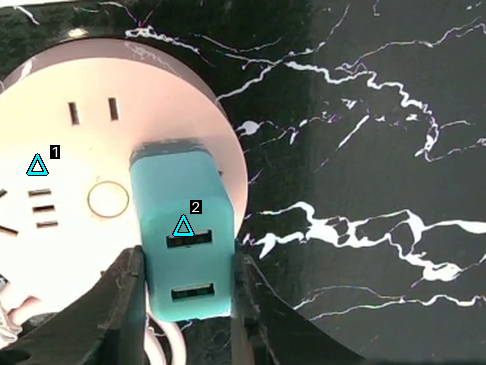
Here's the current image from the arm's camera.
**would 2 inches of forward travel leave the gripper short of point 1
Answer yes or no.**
No

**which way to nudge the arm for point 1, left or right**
Left

